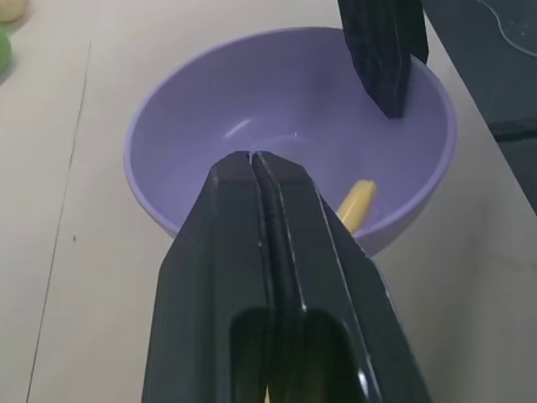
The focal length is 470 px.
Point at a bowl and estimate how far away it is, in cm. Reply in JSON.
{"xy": [281, 92], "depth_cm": 25.3}
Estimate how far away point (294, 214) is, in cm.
6.8
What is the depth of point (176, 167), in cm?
22.6
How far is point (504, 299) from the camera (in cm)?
27.1
